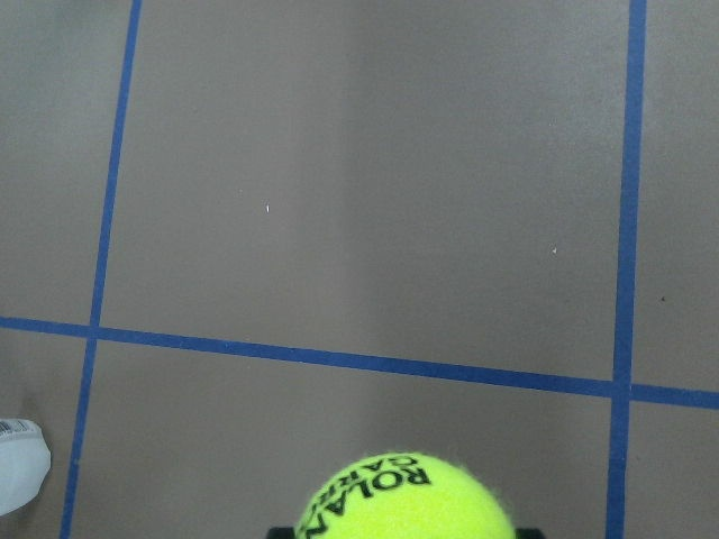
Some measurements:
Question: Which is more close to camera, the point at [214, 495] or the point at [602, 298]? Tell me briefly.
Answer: The point at [602, 298], I think.

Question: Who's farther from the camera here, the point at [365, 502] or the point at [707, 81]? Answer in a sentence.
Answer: The point at [707, 81] is the more distant one.

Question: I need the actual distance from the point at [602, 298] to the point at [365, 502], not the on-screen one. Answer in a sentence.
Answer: It comes to 251 millimetres.

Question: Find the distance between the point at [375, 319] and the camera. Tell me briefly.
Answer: 361 millimetres from the camera.

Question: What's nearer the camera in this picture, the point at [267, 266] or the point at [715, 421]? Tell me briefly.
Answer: Closer: the point at [715, 421]

